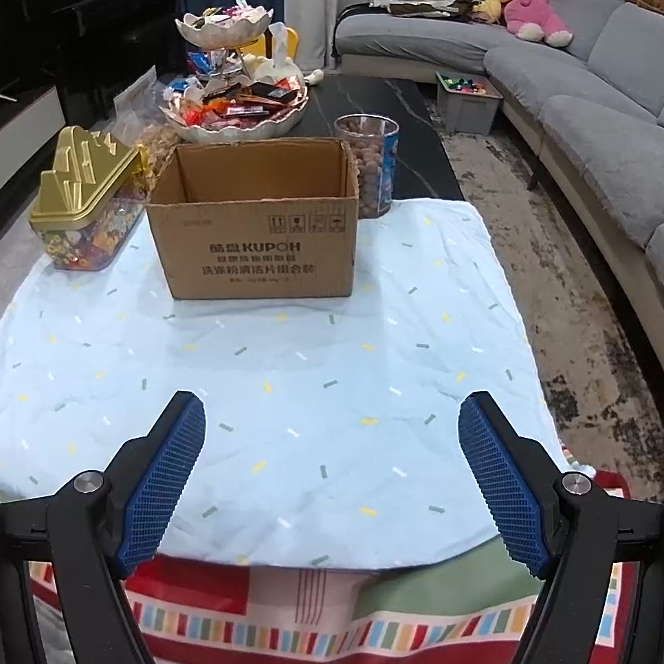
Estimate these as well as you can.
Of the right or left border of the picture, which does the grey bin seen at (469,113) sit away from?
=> left
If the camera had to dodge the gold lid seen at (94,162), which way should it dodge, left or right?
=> right
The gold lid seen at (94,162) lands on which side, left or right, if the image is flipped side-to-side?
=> right
